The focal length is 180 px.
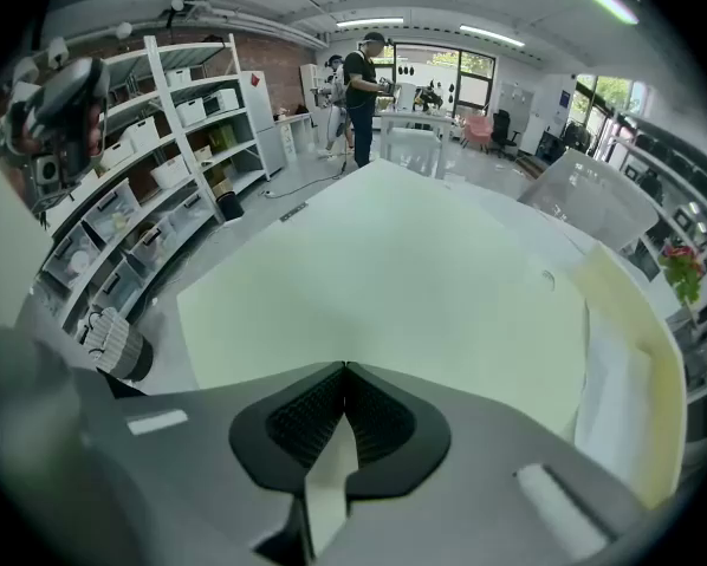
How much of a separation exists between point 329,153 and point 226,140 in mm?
1760

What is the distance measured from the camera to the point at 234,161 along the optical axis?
2.079 meters

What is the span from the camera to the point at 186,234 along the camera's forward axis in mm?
1268

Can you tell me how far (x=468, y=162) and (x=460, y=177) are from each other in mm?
1029

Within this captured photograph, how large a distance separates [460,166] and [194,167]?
379.9cm

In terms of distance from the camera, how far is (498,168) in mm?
2603

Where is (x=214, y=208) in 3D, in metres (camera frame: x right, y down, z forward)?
(-1.467, -0.780, 1.495)

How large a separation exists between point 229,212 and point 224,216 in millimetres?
120

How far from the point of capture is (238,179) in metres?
2.029

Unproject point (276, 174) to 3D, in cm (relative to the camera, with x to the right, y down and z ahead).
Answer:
(-120.8, -170.3, 237.4)

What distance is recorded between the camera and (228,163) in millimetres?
2107

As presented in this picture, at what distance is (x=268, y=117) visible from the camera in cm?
181.9

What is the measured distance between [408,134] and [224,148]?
225.0cm

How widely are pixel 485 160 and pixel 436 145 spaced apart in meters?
3.067

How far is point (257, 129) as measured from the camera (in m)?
1.721

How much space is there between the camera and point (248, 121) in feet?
5.070

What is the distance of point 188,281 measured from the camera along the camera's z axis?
119.8cm

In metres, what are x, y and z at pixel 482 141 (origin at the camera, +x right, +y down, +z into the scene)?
(3.026, -3.225, 2.885)
